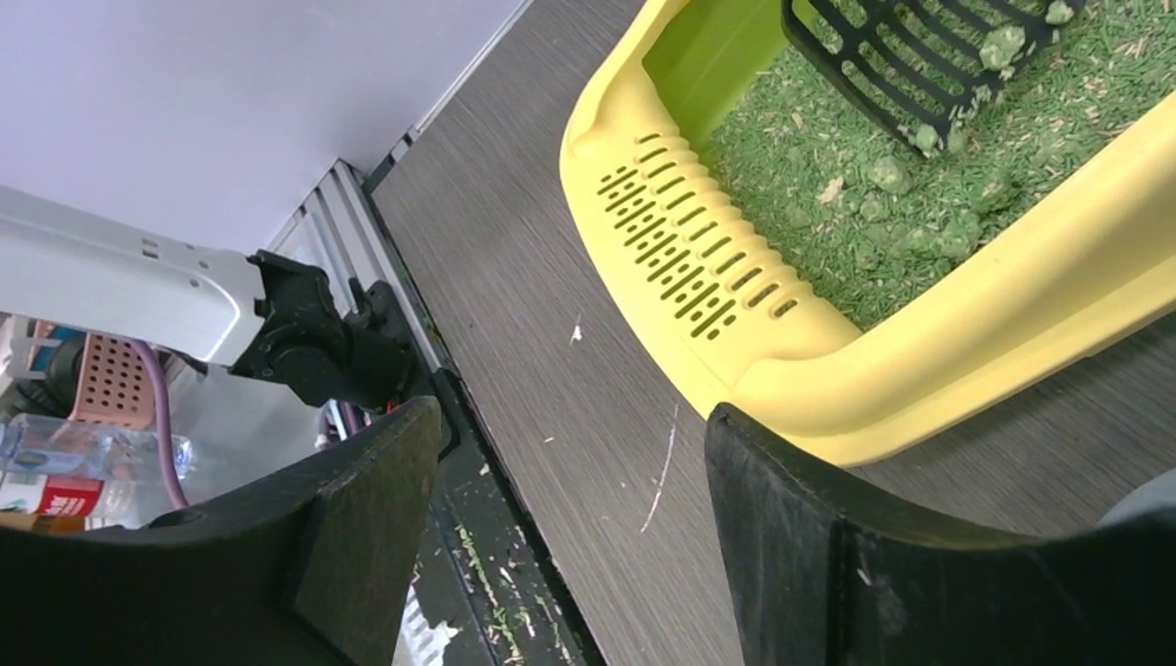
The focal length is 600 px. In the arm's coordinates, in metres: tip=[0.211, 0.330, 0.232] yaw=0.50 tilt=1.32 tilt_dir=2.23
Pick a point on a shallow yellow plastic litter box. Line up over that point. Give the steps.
Shallow yellow plastic litter box: at (1067, 283)
Spot straight below the gripper: (788, 509)
Offset right in the picture ≈ 0.122 m
Offset up in the picture ≈ 0.048 m
Picture right, in the arm's axes = (cos(yaw), sin(yaw)) = (cos(0.50), sin(0.50)) = (0.878, 0.479)
Picture up, in the arm's axes = (-sin(yaw), cos(yaw)) = (-0.479, 0.878)
Move = offset right × picture right + offset up × picture up = 0.122 × (0.878, 0.479) + 0.048 × (-0.479, 0.878) = (0.084, 0.101) m
New position = tip + move = (0.211, 0.330) + (0.084, 0.101) = (0.295, 0.431) m
Distance to move = √(0.084² + 0.101²) = 0.131 m
Lined up to begin with (within 0.02 m)? 0.131 ≥ 0.02, so no
